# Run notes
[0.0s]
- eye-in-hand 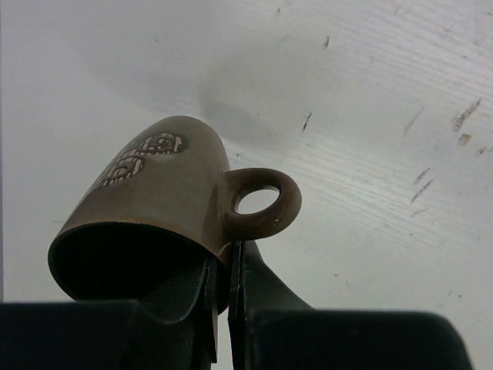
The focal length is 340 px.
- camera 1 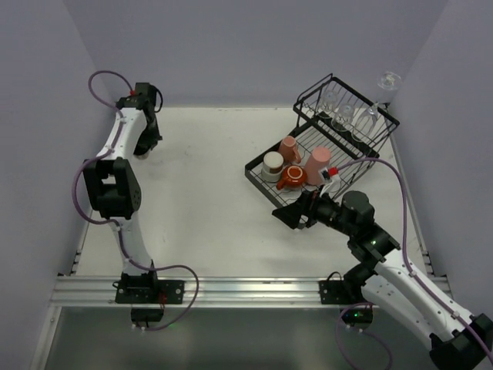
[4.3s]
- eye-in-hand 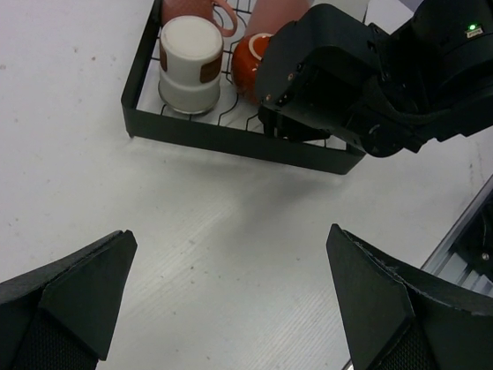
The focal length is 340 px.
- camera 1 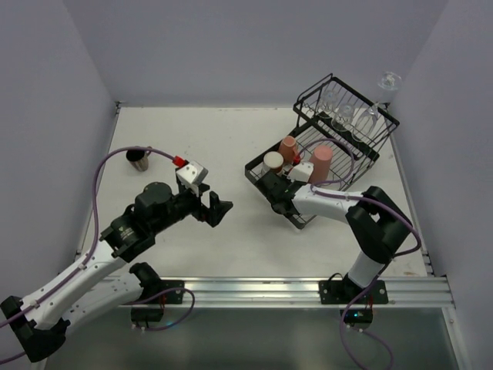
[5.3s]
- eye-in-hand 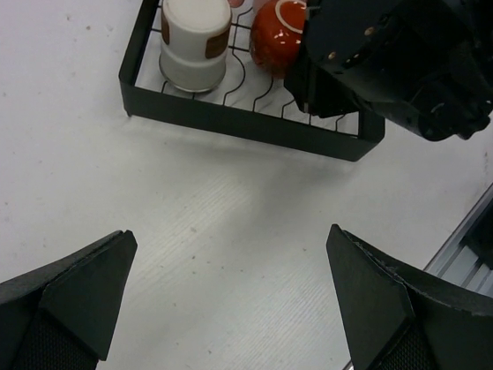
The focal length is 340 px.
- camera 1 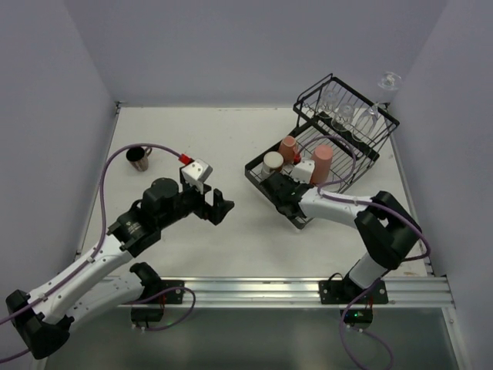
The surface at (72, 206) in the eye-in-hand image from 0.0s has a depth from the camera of 29 centimeters.
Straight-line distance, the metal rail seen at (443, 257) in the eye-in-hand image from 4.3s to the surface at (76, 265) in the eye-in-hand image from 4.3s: 46 centimeters.
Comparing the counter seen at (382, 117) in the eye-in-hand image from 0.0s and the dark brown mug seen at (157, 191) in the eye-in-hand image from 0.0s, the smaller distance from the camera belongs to the dark brown mug.
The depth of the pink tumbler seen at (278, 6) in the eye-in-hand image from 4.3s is 41 centimeters.
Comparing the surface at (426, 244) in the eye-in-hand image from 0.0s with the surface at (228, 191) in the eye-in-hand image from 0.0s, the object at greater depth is the surface at (426, 244) in the eye-in-hand image from 0.0s.
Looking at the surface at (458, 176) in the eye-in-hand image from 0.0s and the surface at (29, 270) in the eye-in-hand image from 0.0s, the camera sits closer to the surface at (458, 176) in the eye-in-hand image from 0.0s.
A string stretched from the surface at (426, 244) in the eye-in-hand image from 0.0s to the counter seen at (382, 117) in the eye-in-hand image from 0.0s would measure 10 centimeters.
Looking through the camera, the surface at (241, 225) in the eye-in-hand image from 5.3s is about 38 centimeters away.
